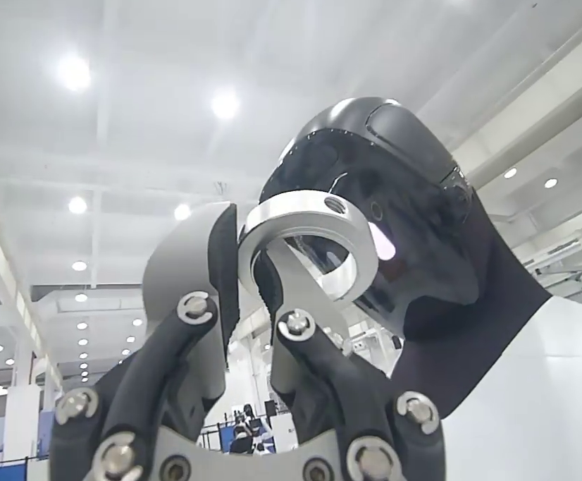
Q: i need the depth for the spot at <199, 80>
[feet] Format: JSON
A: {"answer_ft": 15.2}
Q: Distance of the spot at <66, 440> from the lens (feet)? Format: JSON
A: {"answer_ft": 0.2}
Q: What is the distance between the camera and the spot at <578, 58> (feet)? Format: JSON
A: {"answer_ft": 16.8}
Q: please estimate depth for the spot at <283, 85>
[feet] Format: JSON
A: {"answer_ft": 16.4}
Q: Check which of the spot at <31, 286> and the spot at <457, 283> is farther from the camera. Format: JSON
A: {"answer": "spot at <31, 286>"}
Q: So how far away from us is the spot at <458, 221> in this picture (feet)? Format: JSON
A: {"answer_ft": 1.0}
